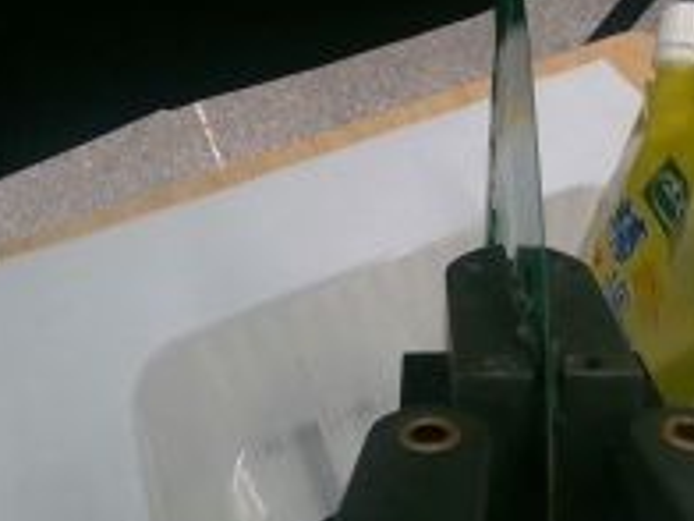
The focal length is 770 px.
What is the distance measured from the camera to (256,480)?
0.383 m

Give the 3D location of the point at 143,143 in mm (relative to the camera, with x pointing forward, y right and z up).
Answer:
(1590, -396, 231)

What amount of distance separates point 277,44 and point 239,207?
3.045 ft

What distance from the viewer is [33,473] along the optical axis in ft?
1.349

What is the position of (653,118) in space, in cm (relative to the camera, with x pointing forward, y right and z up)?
(25.6, 10.6, 4.9)

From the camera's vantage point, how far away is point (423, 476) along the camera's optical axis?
0.065 m

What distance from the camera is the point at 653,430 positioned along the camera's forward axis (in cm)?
6.8

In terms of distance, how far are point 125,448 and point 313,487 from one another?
0.339ft

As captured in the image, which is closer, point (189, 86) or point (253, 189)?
point (253, 189)

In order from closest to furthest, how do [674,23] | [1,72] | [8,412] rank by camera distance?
[674,23]
[8,412]
[1,72]

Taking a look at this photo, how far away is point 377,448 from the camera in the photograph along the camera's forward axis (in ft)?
0.227

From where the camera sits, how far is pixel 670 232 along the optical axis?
0.241 metres

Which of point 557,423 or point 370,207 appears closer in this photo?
point 557,423

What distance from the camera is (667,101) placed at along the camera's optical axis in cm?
24.9

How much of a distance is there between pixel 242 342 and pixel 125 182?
125.2cm

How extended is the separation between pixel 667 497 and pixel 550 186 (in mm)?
438

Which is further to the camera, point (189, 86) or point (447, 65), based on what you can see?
point (447, 65)

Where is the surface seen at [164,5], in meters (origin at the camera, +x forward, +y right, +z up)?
(1.241, -0.277, 0.396)

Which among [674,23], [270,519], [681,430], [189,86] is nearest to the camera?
[681,430]

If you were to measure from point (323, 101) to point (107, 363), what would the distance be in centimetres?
120.6

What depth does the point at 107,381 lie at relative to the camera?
44.0 cm

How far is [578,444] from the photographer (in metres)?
0.076

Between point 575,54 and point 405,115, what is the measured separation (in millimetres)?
139
